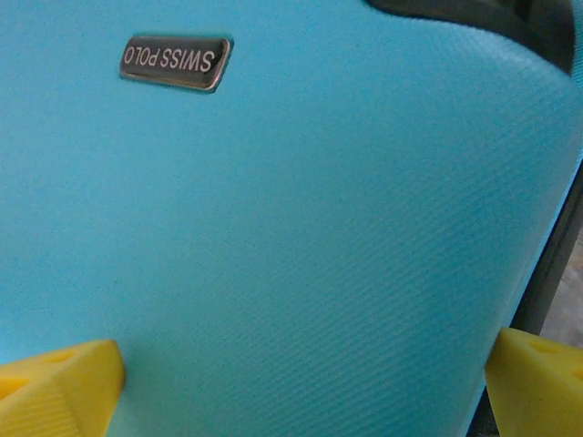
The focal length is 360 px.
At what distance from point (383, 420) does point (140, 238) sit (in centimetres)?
8.2

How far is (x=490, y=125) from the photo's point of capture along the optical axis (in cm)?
7.8

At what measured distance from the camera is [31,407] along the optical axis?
64mm

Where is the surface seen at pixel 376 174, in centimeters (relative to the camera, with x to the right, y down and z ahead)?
(2.0, -1.1, 8.4)

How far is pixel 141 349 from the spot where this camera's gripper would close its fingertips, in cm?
4.3

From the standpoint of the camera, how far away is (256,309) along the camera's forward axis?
8.9 centimetres

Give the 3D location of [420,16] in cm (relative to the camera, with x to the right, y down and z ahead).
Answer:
(3.2, -5.1, 8.9)

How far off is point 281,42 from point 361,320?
80 millimetres

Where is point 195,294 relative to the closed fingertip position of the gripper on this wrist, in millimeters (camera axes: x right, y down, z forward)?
(-27, -15, 2)

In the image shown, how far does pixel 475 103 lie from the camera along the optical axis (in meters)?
0.08

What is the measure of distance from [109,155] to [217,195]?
0.161ft

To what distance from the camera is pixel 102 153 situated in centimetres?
12.3

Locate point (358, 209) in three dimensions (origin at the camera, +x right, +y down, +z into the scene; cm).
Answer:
(1.6, -0.2, 8.4)

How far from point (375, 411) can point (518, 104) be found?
75mm

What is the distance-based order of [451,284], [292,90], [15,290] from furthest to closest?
[15,290], [292,90], [451,284]

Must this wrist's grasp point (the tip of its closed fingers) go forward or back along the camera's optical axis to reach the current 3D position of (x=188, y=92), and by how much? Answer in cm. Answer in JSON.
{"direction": "forward", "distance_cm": 2.0}

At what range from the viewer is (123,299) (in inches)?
4.09

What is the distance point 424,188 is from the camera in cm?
8.0

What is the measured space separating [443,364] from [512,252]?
0.095 ft

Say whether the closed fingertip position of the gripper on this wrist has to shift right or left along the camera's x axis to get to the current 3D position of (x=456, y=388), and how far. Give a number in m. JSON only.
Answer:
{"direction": "right", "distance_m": 0.035}

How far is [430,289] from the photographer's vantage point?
7.7 cm

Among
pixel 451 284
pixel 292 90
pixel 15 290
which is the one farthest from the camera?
pixel 15 290

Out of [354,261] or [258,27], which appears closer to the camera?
[354,261]

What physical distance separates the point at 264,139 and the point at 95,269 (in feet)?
0.22

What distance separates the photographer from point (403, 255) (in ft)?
0.26

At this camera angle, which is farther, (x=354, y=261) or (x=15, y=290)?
(x=15, y=290)
